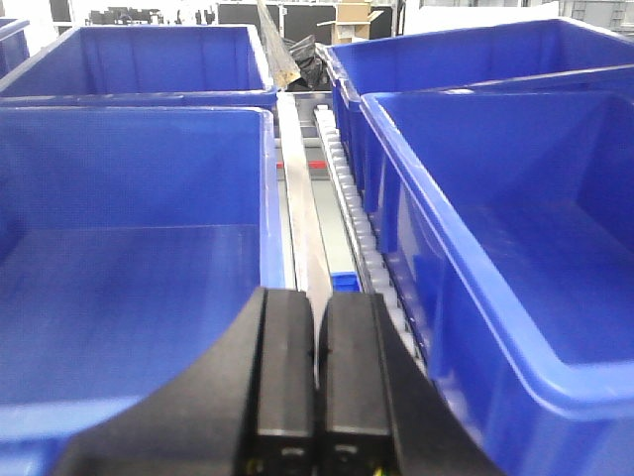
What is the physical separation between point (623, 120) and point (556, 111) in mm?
78

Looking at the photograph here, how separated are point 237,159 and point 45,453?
405 millimetres

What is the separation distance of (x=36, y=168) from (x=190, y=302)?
246 mm

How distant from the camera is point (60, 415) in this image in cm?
21.9

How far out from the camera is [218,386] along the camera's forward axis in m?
0.08

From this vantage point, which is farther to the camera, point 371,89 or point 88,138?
point 371,89

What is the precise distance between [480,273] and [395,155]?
0.19 meters

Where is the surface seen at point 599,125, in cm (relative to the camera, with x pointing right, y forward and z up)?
(38.7, 64.8, 11.9)

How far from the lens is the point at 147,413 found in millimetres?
70

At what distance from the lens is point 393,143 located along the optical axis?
475 mm

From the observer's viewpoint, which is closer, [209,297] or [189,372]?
[189,372]

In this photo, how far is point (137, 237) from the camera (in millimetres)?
598

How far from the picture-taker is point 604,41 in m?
0.79

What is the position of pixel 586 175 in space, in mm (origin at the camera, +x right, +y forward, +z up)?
(385, 673, 56)

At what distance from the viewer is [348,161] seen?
0.83 metres

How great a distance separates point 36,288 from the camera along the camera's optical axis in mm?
521

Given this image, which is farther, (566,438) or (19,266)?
(19,266)

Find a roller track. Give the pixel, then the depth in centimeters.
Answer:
(346, 188), 75.3 centimeters
